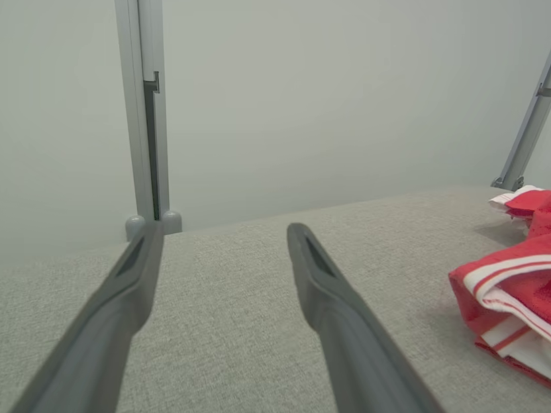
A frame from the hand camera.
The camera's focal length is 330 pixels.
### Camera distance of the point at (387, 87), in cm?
75.0

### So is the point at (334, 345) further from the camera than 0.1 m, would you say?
No.

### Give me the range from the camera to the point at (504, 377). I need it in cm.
21.9

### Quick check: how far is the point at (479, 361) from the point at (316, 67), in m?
0.568

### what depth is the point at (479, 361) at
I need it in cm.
22.7

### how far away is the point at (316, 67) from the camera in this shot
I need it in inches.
25.5

